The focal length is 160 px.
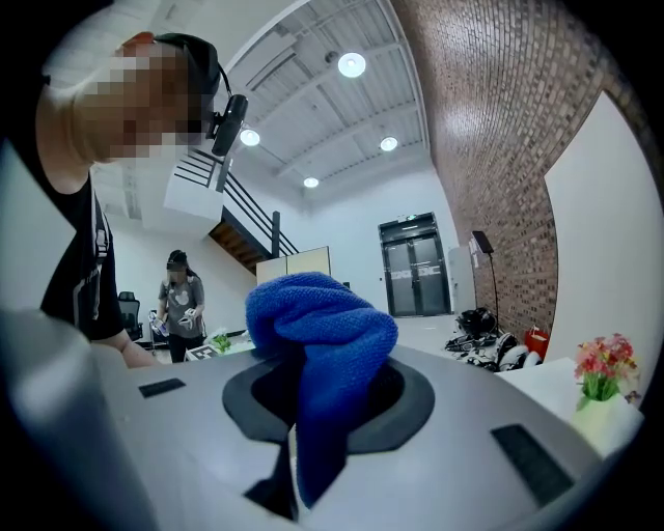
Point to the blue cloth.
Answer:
(321, 358)

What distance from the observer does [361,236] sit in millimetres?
5393

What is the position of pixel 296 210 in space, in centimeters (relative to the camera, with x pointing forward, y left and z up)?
(618.9, 152.0, 213.6)

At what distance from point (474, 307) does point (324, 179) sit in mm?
6860

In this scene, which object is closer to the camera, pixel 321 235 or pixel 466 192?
pixel 466 192

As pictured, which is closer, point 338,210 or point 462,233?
point 462,233

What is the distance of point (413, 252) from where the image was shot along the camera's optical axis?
4619 millimetres

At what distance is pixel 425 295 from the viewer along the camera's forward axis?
4.306 m

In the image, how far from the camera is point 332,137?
430.0cm

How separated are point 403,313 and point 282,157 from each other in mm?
6804

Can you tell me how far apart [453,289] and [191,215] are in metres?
5.848

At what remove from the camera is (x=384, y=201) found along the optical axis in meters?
5.073

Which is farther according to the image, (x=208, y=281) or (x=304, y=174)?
(x=304, y=174)

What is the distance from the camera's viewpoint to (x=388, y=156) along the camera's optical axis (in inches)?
197.83

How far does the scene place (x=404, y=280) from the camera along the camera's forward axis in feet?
15.407

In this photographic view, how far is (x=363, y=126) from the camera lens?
148.41 inches

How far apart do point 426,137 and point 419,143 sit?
0.973 m

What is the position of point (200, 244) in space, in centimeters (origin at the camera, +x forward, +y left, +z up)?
(318.6, 326.0, 43.5)
